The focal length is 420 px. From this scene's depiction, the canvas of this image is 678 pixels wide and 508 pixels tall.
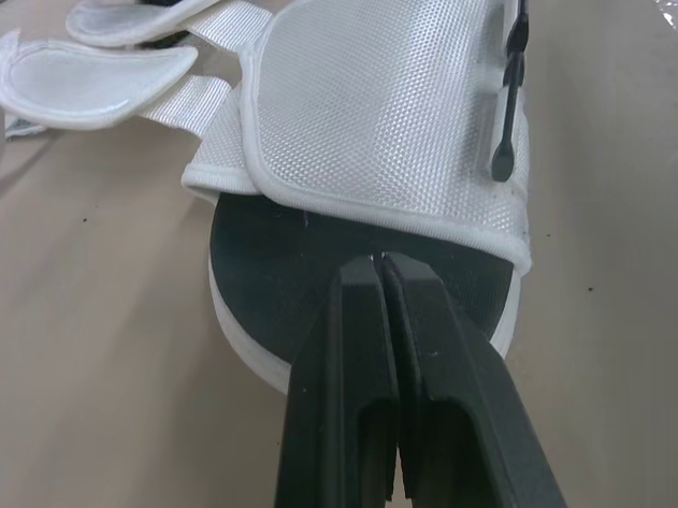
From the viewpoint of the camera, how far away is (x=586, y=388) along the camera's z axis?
0.113 meters

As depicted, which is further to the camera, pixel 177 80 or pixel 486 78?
pixel 177 80

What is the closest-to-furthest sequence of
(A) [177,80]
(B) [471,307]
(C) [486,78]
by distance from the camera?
(B) [471,307], (C) [486,78], (A) [177,80]

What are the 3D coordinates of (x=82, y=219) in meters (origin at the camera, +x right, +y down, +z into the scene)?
(-0.115, -0.015, 0.189)

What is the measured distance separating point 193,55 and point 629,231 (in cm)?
16.8

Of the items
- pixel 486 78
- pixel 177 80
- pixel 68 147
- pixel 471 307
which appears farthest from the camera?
pixel 68 147

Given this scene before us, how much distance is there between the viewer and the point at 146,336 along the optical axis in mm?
145

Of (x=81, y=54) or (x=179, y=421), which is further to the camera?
(x=81, y=54)

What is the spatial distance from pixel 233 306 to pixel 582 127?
0.155 meters

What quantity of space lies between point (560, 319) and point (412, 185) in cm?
6.1

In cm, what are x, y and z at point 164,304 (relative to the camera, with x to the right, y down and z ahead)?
(-6.2, 1.8, 15.2)

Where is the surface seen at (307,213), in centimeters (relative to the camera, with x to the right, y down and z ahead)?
(-0.9, -1.2, 12.4)

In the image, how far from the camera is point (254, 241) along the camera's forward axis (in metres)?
0.123

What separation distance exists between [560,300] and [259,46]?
0.441ft

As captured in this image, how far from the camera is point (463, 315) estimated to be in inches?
2.73

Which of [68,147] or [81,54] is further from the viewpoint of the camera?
[68,147]

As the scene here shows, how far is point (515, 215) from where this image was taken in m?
0.111

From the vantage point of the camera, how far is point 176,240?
17.1cm

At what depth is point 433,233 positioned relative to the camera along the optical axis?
0.365ft

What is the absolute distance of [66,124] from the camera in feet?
0.483

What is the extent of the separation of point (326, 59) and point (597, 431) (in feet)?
0.436

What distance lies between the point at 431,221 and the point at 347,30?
7.6cm

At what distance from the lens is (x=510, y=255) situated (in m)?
0.108
